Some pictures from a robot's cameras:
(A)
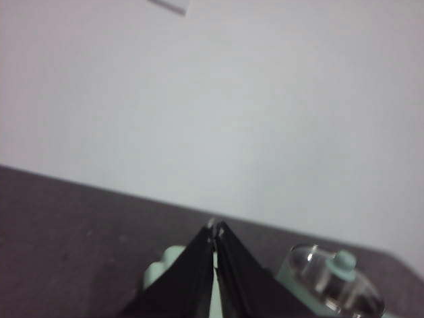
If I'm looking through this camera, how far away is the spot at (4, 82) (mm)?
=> Approximately 655 mm
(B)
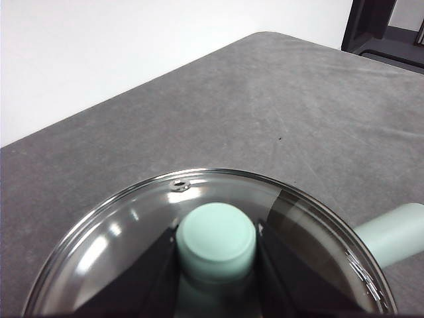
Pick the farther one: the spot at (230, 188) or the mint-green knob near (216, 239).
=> The spot at (230, 188)
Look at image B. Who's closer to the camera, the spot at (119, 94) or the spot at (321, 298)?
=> The spot at (321, 298)
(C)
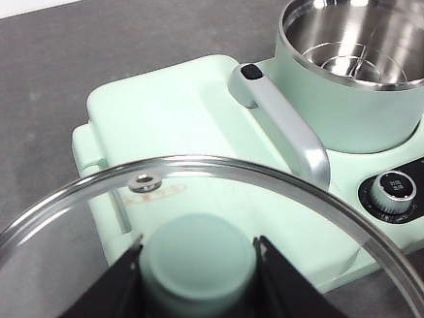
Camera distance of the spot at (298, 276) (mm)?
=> Approximately 97 mm
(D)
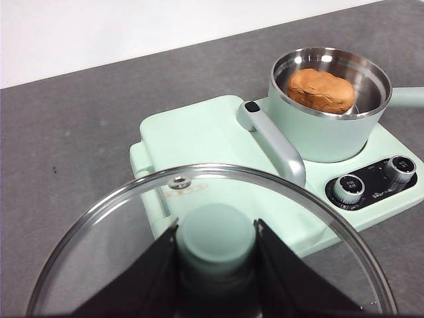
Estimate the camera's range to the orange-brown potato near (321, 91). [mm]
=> Approximately 405 mm
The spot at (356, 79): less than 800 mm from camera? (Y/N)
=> Y
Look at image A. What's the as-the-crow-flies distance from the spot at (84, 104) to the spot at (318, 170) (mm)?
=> Approximately 664 mm
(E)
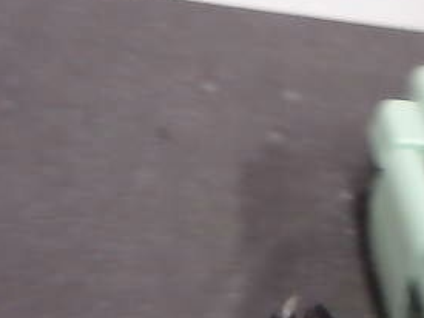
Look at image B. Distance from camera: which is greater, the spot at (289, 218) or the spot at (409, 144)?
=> The spot at (409, 144)
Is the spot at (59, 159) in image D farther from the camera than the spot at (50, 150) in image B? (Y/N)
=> Y
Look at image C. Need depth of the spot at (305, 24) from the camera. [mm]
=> Approximately 457 mm
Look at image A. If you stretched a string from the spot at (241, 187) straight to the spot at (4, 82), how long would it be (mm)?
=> Approximately 621 mm
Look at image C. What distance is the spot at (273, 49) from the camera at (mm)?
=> Approximately 620 mm
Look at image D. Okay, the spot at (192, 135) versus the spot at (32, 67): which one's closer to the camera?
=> The spot at (192, 135)
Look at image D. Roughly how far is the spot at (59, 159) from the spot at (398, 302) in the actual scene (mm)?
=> Approximately 530 mm
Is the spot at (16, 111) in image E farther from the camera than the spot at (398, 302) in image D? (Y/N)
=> Y
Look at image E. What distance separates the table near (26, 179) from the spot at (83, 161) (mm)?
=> Approximately 37 mm
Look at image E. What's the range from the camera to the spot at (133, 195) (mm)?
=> Approximately 413 mm
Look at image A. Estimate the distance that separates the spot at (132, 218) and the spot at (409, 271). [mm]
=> Approximately 885 mm
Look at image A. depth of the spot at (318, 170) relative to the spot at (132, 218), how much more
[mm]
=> Approximately 207 mm
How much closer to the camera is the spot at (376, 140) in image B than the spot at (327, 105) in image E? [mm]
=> 87 mm
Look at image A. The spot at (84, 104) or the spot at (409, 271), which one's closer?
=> The spot at (84, 104)
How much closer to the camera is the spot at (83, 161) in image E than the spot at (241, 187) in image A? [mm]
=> 439 mm
